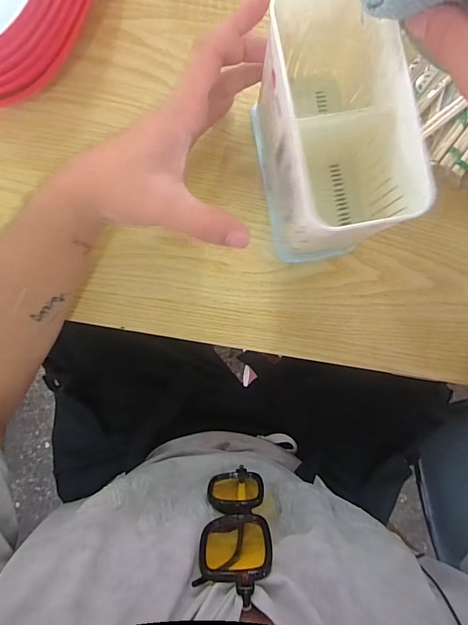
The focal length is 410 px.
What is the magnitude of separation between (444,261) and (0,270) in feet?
1.197

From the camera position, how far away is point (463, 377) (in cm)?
36.9

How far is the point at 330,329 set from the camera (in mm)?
362

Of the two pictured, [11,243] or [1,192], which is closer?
[11,243]

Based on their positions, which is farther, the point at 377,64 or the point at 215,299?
the point at 215,299

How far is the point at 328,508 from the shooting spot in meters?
0.302

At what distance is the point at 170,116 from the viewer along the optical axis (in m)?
0.258

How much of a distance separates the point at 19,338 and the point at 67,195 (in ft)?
0.372

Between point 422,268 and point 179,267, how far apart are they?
0.719 feet

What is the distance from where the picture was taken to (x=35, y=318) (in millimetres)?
303

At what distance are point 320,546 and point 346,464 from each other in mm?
322

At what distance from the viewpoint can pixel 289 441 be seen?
19.47 inches

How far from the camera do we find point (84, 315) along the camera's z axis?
352mm

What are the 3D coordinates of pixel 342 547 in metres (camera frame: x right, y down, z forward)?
(0.070, 0.152, 0.263)

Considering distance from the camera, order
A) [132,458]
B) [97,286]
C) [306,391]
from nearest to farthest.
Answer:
[97,286] < [132,458] < [306,391]

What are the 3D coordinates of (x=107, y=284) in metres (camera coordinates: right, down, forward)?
(-0.110, -0.025, 0.353)

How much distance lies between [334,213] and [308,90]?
0.347 feet

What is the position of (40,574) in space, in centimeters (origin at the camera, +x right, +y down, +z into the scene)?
(-10.7, 14.5, 22.4)

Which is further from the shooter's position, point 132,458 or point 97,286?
point 132,458

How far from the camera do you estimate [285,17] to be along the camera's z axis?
0.262m

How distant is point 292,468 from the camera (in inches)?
18.20

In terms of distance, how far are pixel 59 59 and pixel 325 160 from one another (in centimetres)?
23.4

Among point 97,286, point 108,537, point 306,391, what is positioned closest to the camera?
point 108,537
